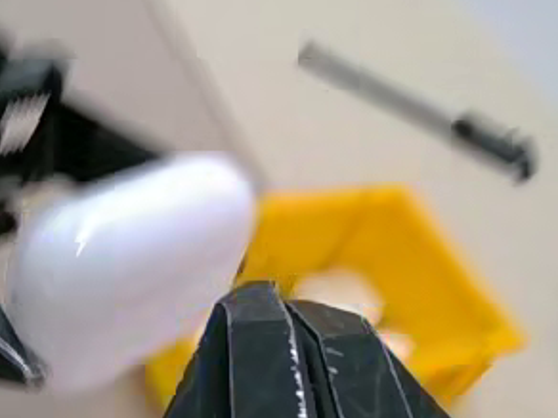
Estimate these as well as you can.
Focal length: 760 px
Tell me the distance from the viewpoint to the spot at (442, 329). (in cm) around 42.3 centimeters
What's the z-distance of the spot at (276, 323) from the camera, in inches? around 3.0 inches
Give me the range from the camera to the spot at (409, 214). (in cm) around 44.1 centimeters
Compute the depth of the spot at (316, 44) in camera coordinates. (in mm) around 729 millimeters
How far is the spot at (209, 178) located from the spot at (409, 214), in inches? around 11.1 inches
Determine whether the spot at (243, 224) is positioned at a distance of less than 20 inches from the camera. yes
